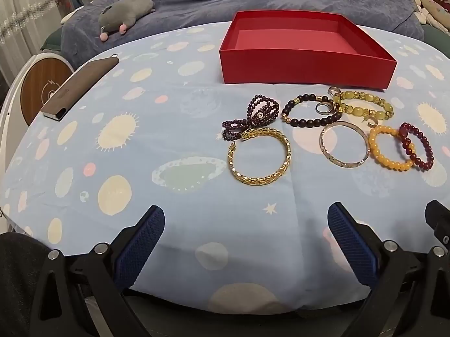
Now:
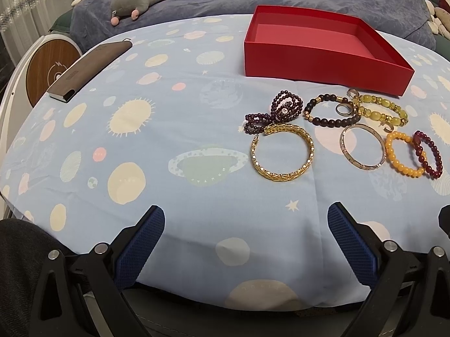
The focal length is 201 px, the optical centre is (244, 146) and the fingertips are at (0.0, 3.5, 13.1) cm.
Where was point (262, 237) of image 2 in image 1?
[241, 241]
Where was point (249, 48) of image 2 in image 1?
[225, 56]
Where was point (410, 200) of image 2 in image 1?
[398, 195]
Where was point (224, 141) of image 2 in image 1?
[203, 149]
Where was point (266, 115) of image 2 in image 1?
[243, 120]
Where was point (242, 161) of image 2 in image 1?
[220, 168]
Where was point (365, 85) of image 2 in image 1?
[348, 81]
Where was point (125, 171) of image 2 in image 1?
[113, 184]
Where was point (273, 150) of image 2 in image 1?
[250, 154]
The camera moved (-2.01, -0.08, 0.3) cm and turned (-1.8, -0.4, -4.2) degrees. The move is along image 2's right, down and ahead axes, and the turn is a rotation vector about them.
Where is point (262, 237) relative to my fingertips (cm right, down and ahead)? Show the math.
Same point in image 1: (241, 241)
Lens distortion: too large to triangulate
Depth ≈ 13.7 cm
Right of the camera ≈ 1.3 cm
Down from the camera ≈ 6.7 cm
Offset = (right, down, depth) - fingertips = (1.3, 6.7, 13.7) - (0.0, 3.5, 13.1) = (1.3, 3.2, 0.6) cm
Between the fingers? no
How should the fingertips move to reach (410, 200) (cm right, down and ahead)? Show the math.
Same point in image 1: (398, 195)
Lens distortion: too large to triangulate
Depth ≈ 14.0 cm
Right of the camera ≈ 16.1 cm
Down from the camera ≈ 5.2 cm
Offset = (right, down, depth) - fingertips = (16.1, 5.2, 14.0) - (0.0, 3.5, 13.1) = (16.1, 1.7, 0.9) cm
Between the fingers? no
